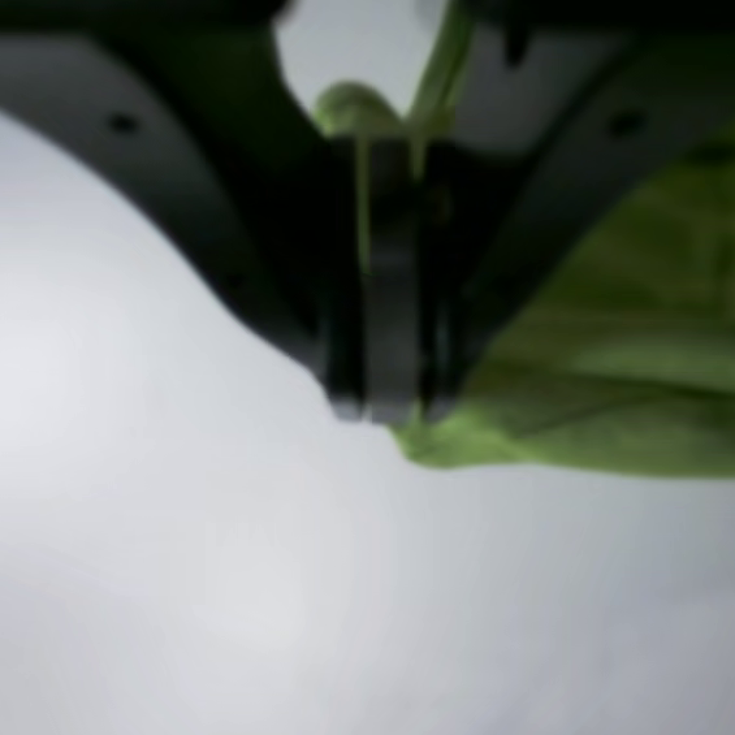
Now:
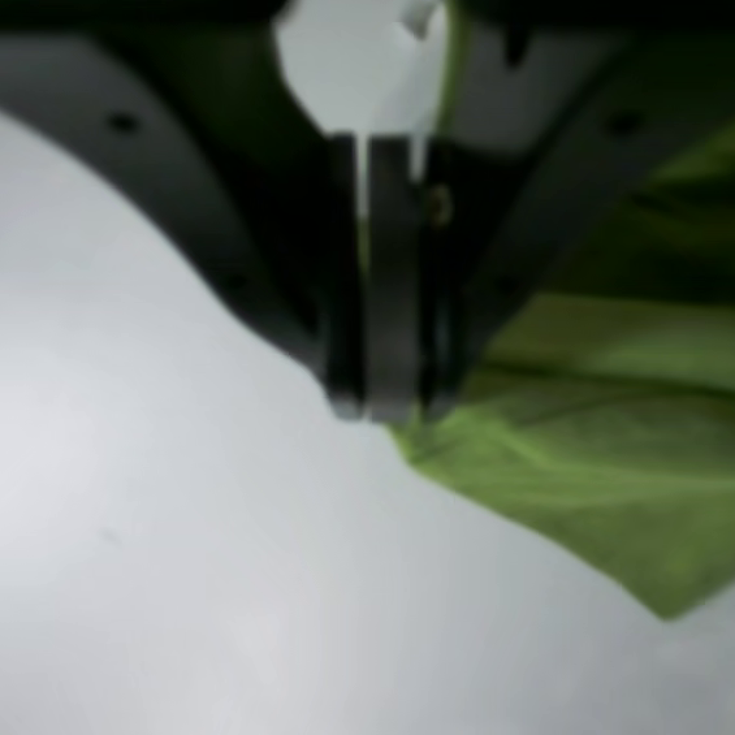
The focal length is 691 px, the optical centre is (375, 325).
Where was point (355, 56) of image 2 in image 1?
out of view
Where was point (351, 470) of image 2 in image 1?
hidden
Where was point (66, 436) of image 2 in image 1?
[121, 309]
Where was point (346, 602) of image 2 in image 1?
[370, 451]
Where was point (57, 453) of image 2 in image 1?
[113, 324]
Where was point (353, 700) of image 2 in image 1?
[376, 530]
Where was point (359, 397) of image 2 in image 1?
on the gripper
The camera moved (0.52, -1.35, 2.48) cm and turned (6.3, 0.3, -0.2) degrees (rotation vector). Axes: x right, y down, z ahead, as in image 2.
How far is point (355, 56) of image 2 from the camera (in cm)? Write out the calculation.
In image 1: out of view, so can't triangulate
Depth by eye ≈ 20.6 cm
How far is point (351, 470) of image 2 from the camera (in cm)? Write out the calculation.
In image 1: hidden, so can't triangulate
Depth by eye ≈ 20.6 cm
